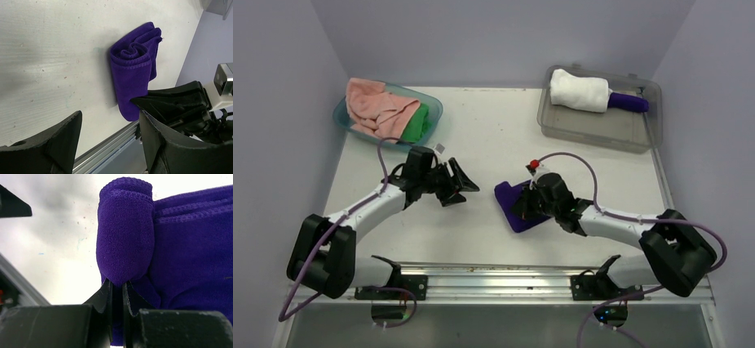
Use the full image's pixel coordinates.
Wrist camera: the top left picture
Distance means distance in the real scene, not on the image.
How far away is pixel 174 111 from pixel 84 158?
220 millimetres

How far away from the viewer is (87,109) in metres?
0.257

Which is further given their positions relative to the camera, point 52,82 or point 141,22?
point 141,22

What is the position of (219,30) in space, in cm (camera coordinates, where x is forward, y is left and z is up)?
(59.7, -42.9, 24.4)

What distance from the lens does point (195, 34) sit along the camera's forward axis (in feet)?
2.141

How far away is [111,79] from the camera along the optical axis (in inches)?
10.91

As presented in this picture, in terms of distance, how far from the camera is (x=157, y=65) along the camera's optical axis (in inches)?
16.71

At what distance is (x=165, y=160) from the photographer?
72 mm

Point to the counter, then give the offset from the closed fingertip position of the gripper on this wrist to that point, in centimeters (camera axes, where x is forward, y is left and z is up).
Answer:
(54, 54), offset (2.1, 6.9, 6.5)

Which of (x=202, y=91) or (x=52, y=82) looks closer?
(x=52, y=82)

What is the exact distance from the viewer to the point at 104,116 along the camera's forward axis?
31.1cm

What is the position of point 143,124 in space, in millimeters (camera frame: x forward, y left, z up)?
(127, -22, -33)

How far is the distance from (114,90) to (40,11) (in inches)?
7.49

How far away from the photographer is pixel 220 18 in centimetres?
58.6

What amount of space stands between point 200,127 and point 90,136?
0.711ft

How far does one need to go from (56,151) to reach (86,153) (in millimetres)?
258

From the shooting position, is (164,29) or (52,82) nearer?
(52,82)

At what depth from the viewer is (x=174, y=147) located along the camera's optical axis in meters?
0.061

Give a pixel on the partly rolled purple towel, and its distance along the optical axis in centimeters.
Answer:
(136,69), 21.7 centimeters
